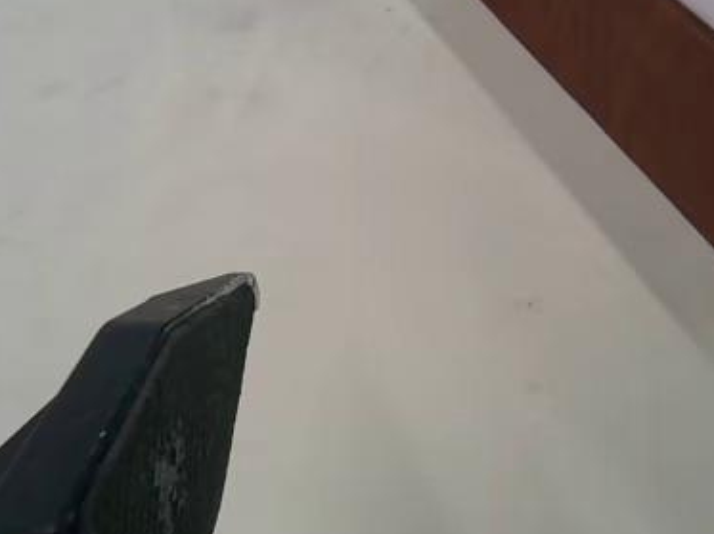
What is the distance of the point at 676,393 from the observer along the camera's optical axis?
0.521 feet

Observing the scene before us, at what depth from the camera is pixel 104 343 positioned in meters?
0.076

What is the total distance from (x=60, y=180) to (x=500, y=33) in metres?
0.141

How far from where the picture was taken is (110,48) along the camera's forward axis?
0.862 ft

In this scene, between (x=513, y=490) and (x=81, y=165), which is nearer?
(x=513, y=490)

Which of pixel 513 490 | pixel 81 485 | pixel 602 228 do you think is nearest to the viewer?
pixel 81 485

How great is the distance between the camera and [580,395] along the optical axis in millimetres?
162

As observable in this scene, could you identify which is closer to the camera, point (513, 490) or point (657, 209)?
point (513, 490)

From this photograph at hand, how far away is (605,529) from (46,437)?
4.42 inches

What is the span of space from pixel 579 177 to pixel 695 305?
0.159ft

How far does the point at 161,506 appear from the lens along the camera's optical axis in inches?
2.85

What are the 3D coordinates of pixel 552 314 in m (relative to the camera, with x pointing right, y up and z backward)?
(0.047, -0.011, -0.176)

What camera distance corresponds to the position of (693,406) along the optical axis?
156 millimetres

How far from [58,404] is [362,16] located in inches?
8.31

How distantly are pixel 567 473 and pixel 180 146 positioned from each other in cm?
14.4

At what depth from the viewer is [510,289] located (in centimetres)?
18.2

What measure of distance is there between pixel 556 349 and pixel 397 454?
0.145 ft

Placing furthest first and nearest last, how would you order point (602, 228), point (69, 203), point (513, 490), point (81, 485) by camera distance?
point (69, 203) → point (602, 228) → point (513, 490) → point (81, 485)

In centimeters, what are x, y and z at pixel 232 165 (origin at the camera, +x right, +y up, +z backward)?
(-3.5, 2.9, -22.1)

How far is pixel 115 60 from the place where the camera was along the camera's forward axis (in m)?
0.259

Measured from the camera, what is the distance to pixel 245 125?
23.0 cm

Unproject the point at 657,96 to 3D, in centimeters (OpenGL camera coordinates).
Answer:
(7.3, 4.1, -17.4)
